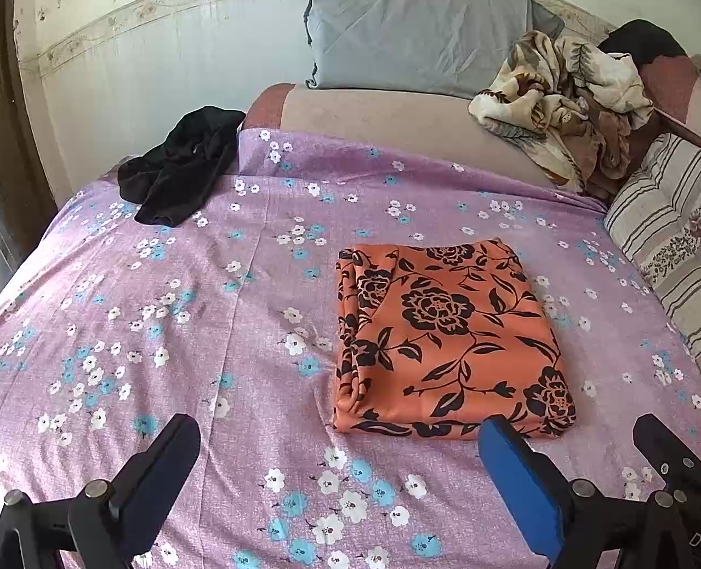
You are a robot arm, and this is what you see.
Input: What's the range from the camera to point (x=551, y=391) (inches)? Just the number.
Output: 10.4
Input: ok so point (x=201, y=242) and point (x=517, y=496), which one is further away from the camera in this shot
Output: point (x=201, y=242)
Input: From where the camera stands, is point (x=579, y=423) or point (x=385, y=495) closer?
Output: point (x=385, y=495)
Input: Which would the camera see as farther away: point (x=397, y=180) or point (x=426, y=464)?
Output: point (x=397, y=180)
